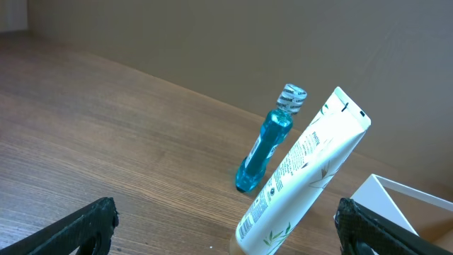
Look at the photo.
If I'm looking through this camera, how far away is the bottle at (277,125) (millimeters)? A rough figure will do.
303 millimeters

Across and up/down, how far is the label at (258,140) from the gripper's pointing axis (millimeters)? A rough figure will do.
46 millimeters right, then 90 millimeters down

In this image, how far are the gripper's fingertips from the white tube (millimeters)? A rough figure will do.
114 millimeters

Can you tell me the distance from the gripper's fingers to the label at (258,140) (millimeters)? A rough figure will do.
242 millimeters

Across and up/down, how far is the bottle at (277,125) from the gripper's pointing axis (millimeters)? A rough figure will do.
67 millimeters right, then 57 millimeters down

